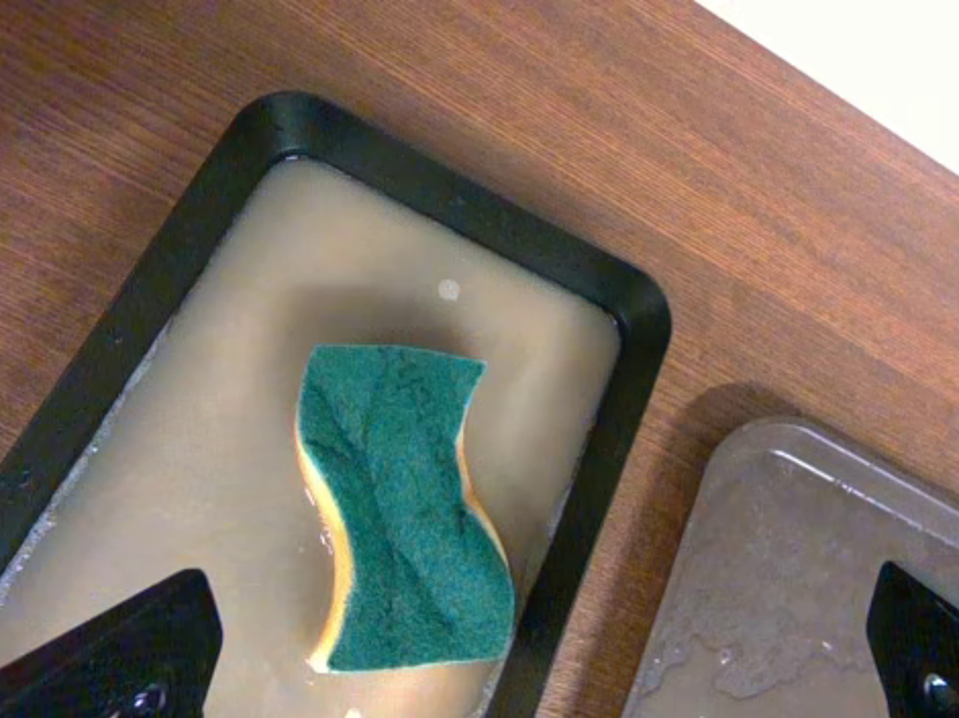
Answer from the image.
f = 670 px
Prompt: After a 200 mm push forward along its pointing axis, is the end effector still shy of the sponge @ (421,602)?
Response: nope

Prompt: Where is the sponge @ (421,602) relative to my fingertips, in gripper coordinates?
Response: You'd move 45 mm to the left, 105 mm down and 103 mm forward.

